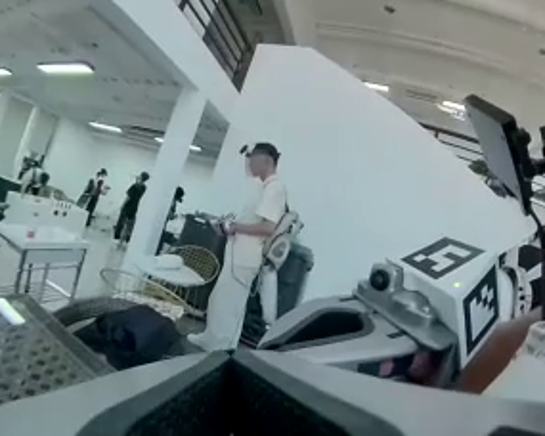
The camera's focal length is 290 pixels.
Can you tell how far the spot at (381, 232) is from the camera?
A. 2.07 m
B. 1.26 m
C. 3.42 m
C. 3.42 m
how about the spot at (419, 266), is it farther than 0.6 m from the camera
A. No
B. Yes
A. No
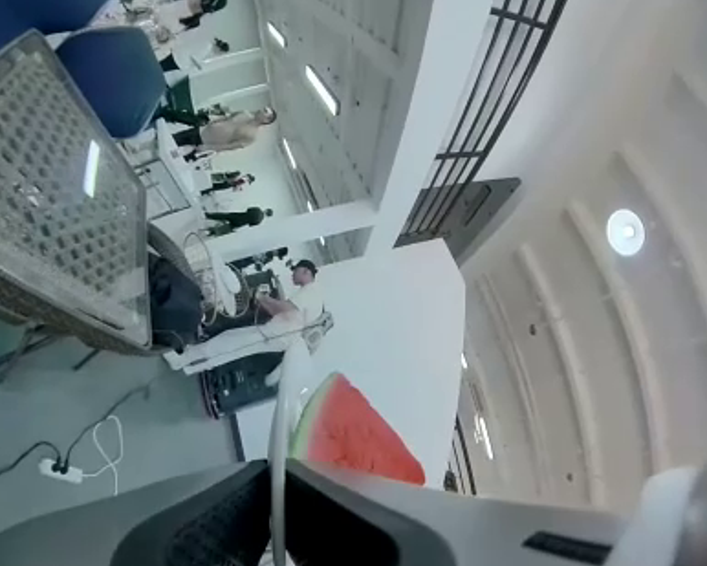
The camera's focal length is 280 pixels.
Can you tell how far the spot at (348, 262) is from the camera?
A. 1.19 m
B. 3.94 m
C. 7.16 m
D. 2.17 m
B. 3.94 m
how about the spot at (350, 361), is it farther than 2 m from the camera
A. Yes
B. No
A. Yes
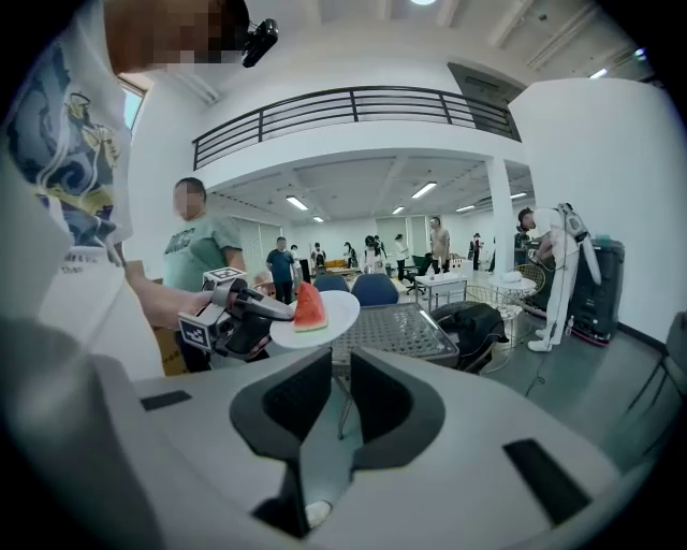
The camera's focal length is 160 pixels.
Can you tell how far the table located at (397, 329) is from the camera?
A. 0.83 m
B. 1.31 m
A. 0.83 m
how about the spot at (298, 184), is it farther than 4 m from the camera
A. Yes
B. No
B. No
